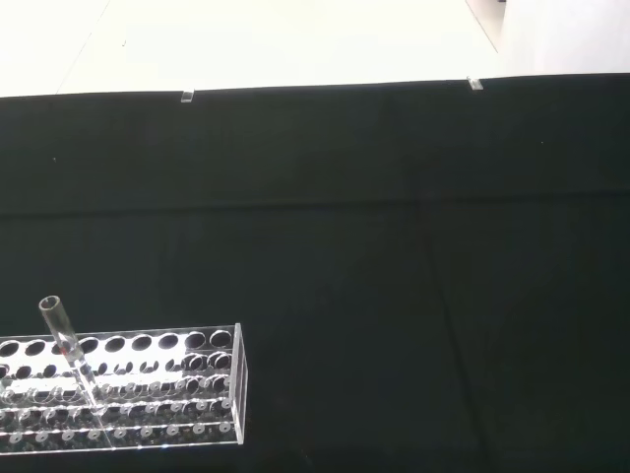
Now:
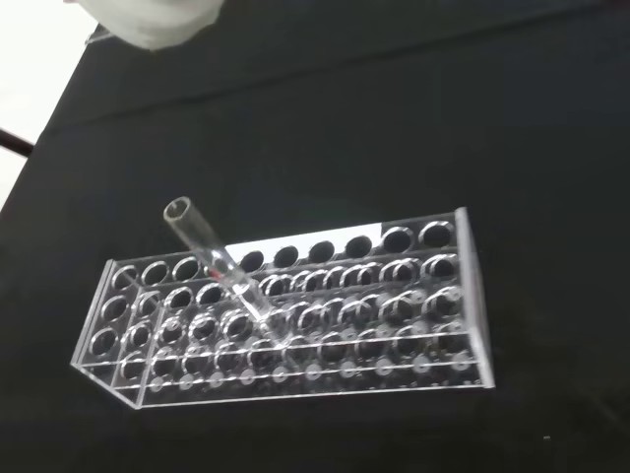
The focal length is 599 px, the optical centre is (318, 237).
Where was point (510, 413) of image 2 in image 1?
[250, 459]
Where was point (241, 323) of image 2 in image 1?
[72, 391]
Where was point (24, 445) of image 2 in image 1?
out of view
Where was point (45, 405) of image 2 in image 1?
out of view
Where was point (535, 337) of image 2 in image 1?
[274, 412]
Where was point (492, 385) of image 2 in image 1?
[242, 442]
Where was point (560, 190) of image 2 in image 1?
[305, 320]
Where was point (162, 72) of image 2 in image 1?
[22, 186]
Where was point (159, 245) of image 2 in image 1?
[3, 329]
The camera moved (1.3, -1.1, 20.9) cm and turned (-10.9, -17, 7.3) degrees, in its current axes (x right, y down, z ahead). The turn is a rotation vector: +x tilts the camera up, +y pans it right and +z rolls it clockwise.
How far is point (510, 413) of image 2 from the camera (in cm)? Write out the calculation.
In image 1: (250, 459)
Lens distortion: small
Without the rotation = (250, 459) rotated by (10.9, 17, -7.3) degrees = (449, 334)
Disparity in y = 334 - 413 = -79 px
Pixels from centre = 334 - 237 = 97 px
Depth = (focal length * move down - pixels from centre * move ahead) / disparity = (599 * (-1.1) - 97 * 20.9) / (-79) = (-658.9 - 2027.3) / (-79) = -2686.2 / (-79) = 34.0 cm
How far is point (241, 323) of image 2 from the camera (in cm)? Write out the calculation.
In image 1: (72, 391)
Lens distortion: small
Without the rotation = (72, 391) rotated by (10.9, 17, -7.3) degrees = (279, 283)
Disparity in y = 283 - 323 = -40 px
Pixels from centre = 283 - 237 = 46 px
Depth = (focal length * move down - pixels from centre * move ahead) / disparity = (599 * (-1.1) - 46 * 20.9) / (-40) = (-658.9 - 961.4) / (-40) = -1620.3 / (-40) = 40.5 cm
